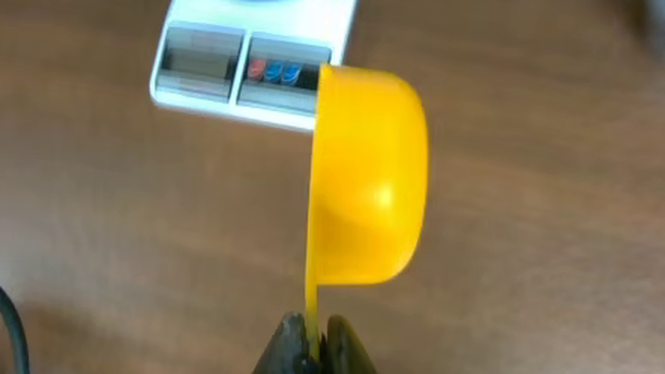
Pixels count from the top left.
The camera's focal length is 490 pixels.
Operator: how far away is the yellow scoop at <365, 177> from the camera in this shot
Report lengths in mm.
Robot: I'd say 109 millimetres.
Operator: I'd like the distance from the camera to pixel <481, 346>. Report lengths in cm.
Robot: 33.4 centimetres, roughly.
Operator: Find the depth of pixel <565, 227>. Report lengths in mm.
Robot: Depth: 340 millimetres.
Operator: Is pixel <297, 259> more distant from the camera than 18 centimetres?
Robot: yes
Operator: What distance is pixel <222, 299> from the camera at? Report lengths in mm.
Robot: 368 millimetres, roughly.
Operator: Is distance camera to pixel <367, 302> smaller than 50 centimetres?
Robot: yes
